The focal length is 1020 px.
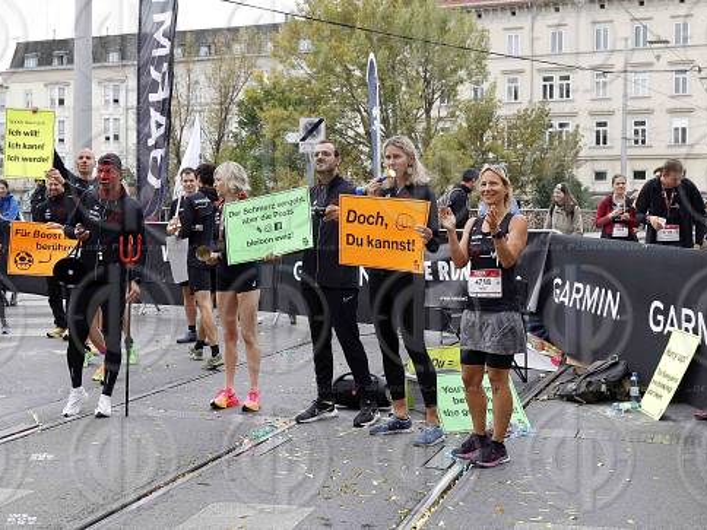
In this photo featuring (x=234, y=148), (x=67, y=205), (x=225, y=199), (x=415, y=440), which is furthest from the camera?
(x=234, y=148)

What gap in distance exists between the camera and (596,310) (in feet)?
30.9

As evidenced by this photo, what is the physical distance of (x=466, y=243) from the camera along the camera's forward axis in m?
6.32

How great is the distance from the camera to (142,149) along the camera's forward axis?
39.7 feet

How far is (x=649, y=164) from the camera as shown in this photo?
7378cm

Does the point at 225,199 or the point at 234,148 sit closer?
the point at 225,199

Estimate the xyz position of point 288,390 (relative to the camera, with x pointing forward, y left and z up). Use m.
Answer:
(9.01, 0.57, -1.11)

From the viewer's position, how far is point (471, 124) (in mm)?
45914

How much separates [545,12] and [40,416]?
69.8 m

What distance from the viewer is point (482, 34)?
44.4m

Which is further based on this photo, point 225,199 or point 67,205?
point 67,205

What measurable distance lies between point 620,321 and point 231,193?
3574 mm

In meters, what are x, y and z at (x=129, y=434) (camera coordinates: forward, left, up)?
(7.16, 1.57, -1.19)

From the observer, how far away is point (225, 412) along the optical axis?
26.0ft

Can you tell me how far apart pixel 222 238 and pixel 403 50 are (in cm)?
3693

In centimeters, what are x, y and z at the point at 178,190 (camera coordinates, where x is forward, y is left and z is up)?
(1274, 218, 93)

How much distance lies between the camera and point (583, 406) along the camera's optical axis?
8221 mm

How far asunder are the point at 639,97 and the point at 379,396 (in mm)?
68841

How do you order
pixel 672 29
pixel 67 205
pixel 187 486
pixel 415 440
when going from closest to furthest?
pixel 187 486 → pixel 415 440 → pixel 67 205 → pixel 672 29

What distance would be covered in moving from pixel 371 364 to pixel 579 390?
2672mm

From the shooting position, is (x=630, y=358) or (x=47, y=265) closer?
(x=630, y=358)

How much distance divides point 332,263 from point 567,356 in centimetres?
373

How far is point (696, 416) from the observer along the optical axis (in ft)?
25.2
